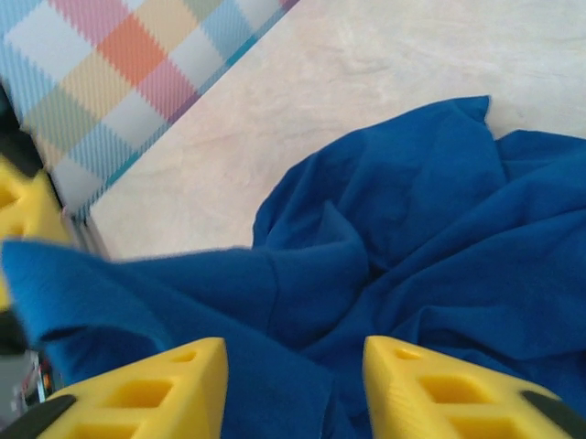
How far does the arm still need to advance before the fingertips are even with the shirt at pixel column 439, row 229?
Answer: 192 millimeters more.
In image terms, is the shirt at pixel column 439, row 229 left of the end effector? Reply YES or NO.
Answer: NO
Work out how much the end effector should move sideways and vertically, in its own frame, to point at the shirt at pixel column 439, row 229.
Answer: It's 121 millimeters right and 63 millimeters down in the gripper's frame.
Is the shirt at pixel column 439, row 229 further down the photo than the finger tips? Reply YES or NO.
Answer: NO.
